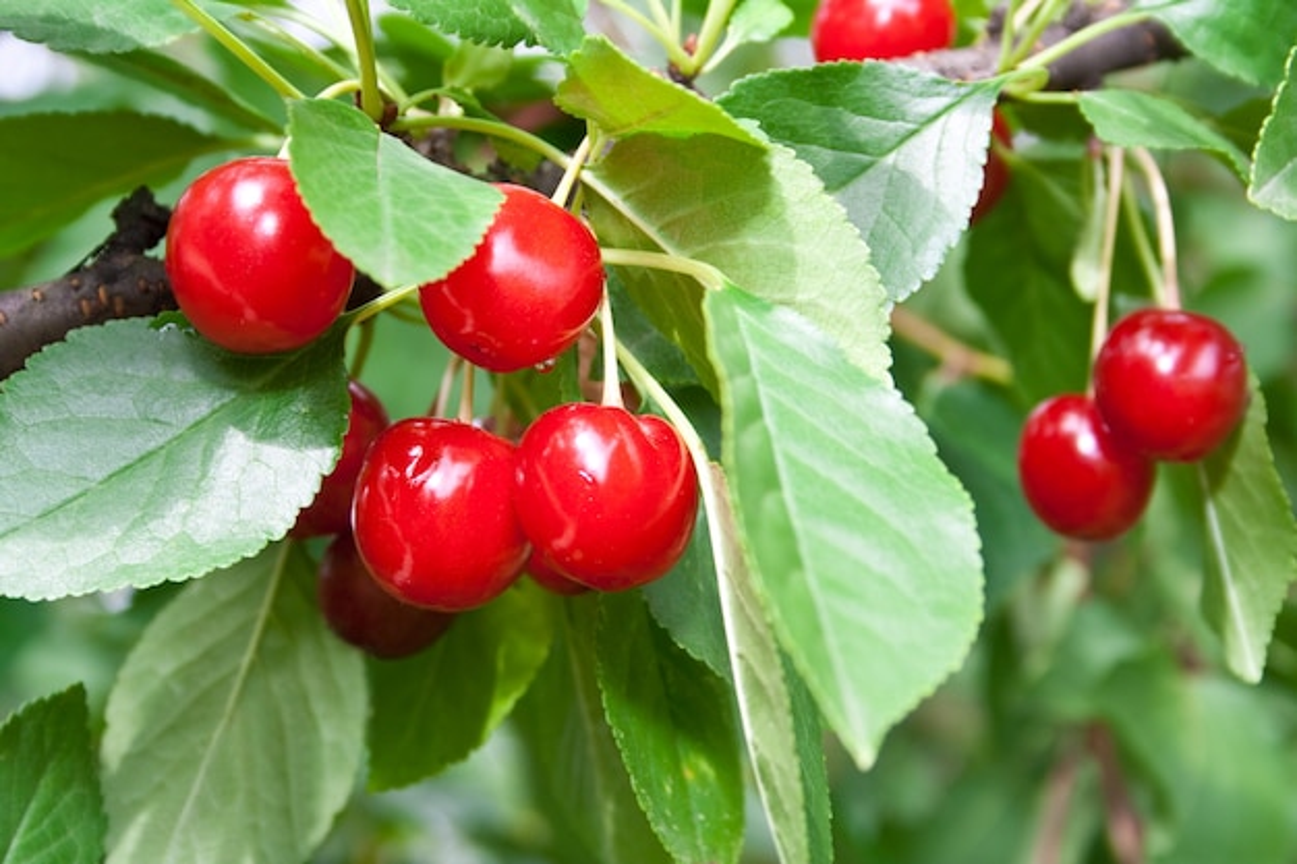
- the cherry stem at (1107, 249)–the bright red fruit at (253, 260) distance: 143 mm.
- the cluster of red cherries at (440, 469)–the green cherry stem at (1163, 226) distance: 130 mm.
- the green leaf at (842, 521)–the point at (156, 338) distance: 82 mm.
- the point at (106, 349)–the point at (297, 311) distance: 25 mm.
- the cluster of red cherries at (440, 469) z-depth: 228 mm.
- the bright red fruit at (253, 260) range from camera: 217 mm.
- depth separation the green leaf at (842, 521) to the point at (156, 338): 37 mm.
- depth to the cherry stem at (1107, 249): 313 mm.
